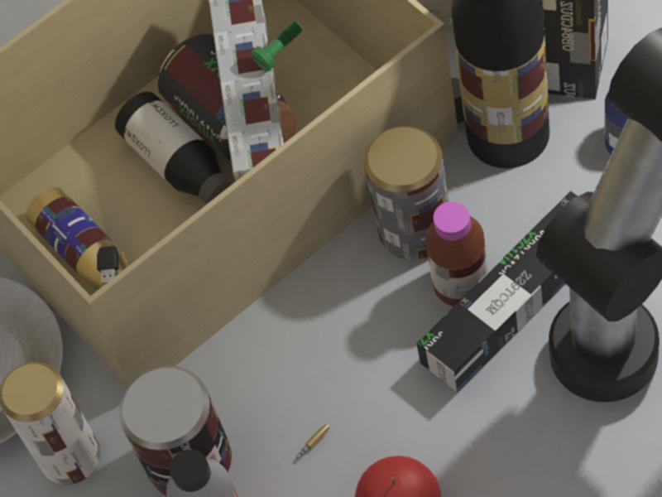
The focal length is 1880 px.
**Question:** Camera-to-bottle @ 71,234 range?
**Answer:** Around 5.5 feet.

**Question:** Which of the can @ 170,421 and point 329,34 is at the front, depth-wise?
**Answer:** That would be the can @ 170,421.

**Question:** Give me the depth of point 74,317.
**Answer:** 5.3 feet, roughly.

